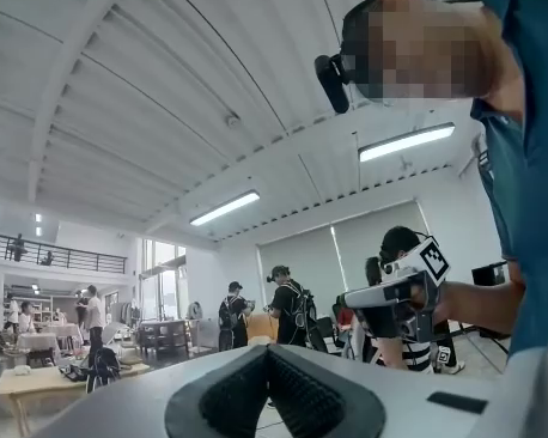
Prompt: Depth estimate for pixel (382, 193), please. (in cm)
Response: About 316 cm

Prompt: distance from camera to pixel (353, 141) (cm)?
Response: About 210 cm

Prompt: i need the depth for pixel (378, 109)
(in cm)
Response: About 162 cm

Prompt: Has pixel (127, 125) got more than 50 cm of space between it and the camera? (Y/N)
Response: Y

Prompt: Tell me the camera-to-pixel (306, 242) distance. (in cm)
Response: About 365 cm

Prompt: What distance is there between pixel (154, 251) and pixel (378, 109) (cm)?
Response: About 535 cm

